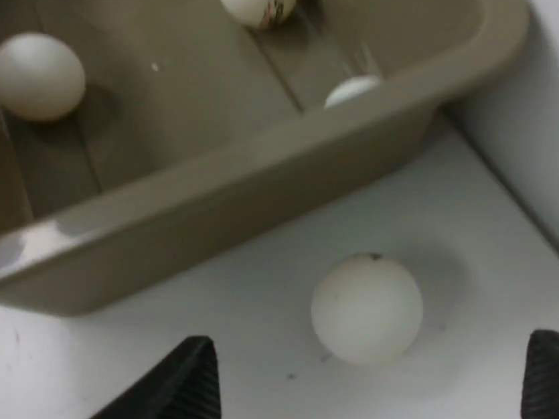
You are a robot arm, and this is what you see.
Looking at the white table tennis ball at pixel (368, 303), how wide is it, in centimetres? Just about 3.8 centimetres.
